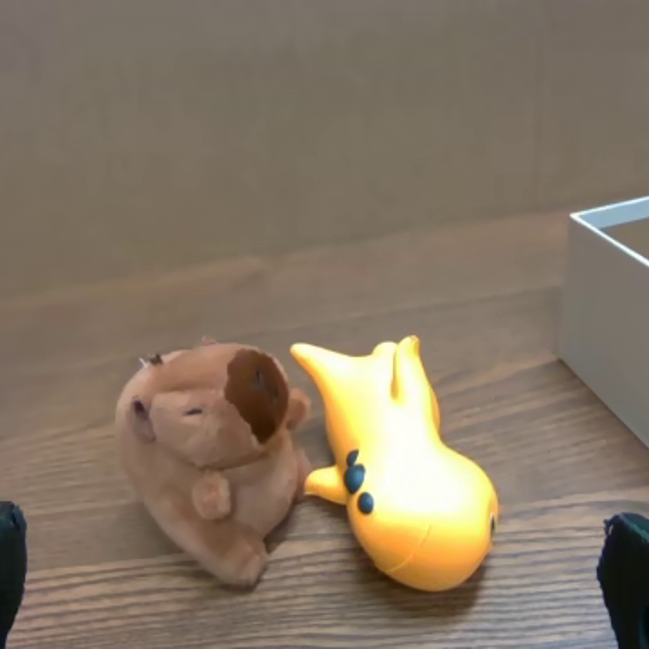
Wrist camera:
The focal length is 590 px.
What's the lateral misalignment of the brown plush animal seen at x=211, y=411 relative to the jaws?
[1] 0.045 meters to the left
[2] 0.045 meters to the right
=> 1
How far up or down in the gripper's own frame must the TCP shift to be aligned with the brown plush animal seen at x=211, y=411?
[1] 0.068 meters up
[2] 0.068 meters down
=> 2
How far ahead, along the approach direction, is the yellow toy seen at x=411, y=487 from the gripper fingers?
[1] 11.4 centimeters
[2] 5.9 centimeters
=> 1
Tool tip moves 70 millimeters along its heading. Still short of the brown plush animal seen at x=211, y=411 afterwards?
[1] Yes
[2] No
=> 1
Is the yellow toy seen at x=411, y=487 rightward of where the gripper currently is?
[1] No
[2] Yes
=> 2
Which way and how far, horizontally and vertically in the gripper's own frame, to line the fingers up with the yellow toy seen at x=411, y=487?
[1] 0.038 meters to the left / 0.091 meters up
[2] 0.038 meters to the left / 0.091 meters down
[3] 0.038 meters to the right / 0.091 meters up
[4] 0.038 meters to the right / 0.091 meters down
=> 4
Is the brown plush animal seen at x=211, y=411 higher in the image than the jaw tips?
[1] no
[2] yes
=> 2
